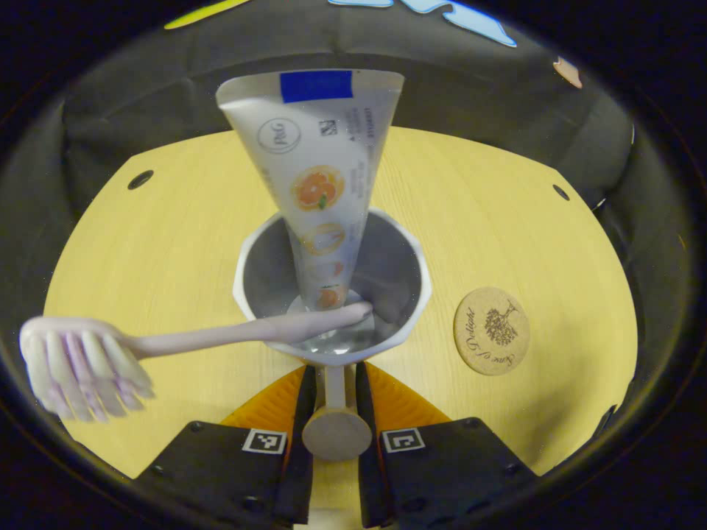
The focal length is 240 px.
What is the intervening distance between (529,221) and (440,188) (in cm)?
16.9

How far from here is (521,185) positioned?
36.0 cm

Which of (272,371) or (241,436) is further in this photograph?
(272,371)

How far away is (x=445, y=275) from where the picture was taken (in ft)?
0.748

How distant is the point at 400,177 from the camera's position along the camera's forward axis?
0.303 meters

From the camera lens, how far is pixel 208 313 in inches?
7.07

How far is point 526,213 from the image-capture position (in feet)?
1.021

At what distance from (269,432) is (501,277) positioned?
0.273 m

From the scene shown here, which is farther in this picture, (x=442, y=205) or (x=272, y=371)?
(x=442, y=205)

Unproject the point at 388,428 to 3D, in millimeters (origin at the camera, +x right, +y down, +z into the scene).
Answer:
(16, 74, 73)

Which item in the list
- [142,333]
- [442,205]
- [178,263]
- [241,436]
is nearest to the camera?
[241,436]

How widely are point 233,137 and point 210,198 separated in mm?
202

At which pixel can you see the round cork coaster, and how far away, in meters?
(491, 332), 0.202 meters

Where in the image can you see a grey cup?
(267,271)

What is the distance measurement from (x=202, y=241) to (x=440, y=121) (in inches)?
20.15

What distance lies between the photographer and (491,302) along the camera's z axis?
219 millimetres

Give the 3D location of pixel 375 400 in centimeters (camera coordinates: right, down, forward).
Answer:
(1.3, 7.4, 9.6)

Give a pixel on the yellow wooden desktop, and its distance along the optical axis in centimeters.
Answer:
(151, 251), 19.9 centimeters

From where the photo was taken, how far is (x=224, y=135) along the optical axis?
0.346 meters

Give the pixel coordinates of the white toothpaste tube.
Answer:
[317, 177]

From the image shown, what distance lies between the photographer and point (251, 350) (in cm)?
17.2

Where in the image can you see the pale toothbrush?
(191, 341)
